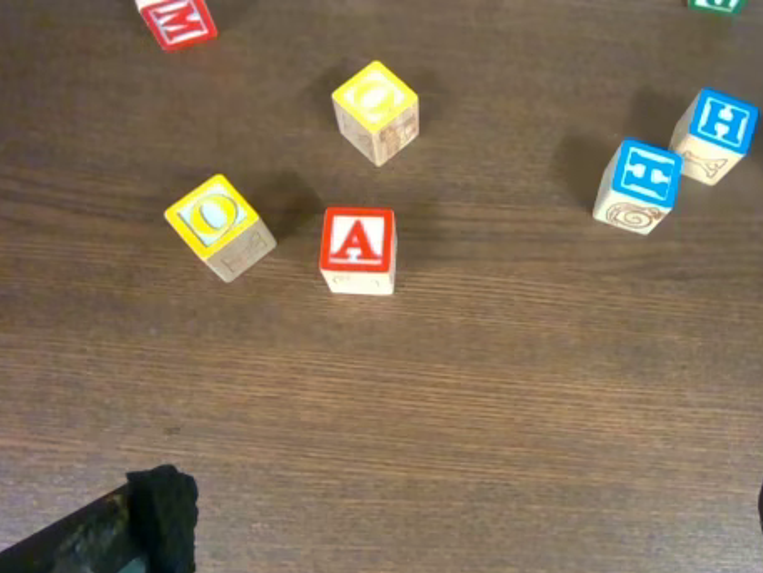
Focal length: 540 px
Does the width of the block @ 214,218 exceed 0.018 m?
yes
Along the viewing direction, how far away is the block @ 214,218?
0.235 m
